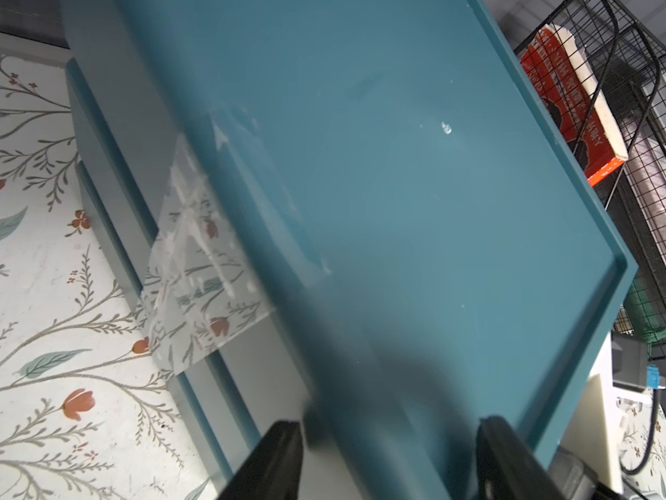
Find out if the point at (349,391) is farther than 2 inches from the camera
Yes
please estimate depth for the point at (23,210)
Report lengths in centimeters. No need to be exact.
26
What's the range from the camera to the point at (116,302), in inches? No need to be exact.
11
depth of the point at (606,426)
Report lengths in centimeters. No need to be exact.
18
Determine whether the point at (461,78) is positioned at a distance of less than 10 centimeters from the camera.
No
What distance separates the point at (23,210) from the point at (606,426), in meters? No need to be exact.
0.37
